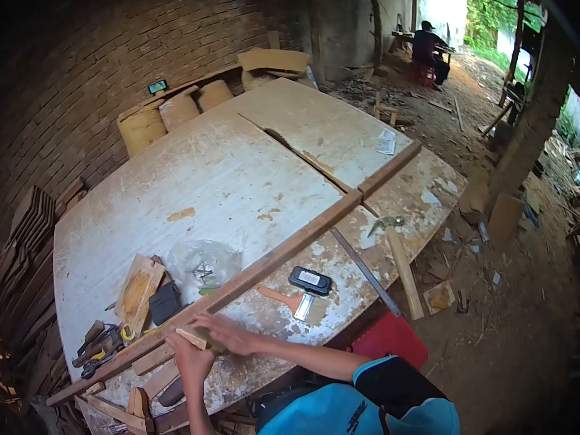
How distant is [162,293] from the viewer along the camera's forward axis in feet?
1.784

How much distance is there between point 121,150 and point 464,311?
3.218 meters

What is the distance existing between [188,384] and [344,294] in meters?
0.421

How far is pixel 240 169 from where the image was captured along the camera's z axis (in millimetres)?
846

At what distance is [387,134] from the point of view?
2.781ft

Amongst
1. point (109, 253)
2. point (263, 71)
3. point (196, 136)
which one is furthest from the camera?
point (263, 71)

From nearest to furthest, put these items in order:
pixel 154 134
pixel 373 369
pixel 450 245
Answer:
pixel 373 369 < pixel 450 245 < pixel 154 134

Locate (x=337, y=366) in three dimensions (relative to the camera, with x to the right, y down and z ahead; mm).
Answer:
(94, 273, 355)

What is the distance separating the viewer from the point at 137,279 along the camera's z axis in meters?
0.575

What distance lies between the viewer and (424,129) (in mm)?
2340

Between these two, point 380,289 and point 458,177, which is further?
point 458,177

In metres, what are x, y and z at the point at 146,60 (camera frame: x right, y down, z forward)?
(-1.230, -1.433, 1.392)

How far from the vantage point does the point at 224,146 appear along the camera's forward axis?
3.121 feet

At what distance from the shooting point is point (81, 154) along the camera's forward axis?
1.419 meters

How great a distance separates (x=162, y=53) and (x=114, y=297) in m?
2.045

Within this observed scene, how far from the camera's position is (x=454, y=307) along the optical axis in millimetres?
1198

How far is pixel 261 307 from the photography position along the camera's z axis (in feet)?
1.841

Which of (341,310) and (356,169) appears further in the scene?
(356,169)

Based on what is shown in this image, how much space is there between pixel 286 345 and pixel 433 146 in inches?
100.33

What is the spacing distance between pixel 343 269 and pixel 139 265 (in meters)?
0.620

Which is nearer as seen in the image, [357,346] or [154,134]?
[357,346]

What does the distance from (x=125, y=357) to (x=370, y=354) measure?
84.2 cm

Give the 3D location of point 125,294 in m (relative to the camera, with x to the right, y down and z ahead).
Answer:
(-0.512, 0.239, 0.559)
